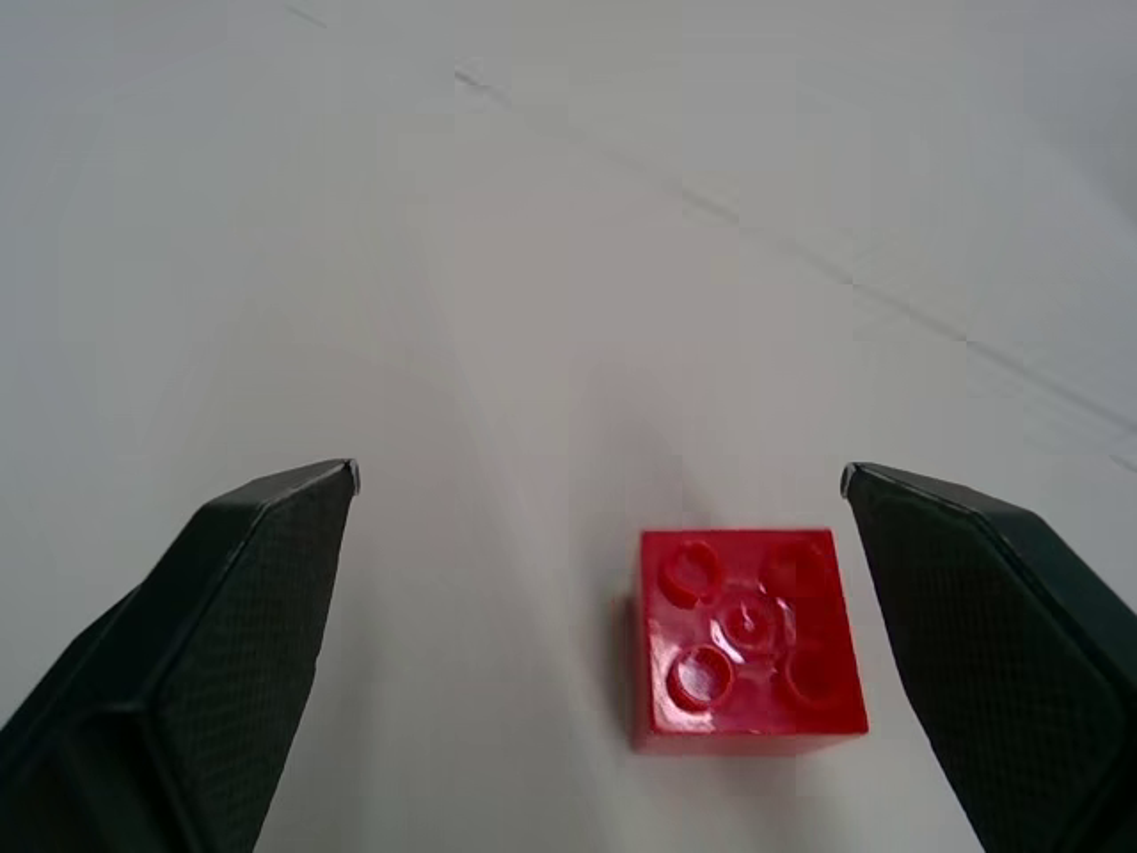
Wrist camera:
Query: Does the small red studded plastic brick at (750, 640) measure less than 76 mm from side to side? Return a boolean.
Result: True
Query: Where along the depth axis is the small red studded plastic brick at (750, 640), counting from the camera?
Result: 108 mm
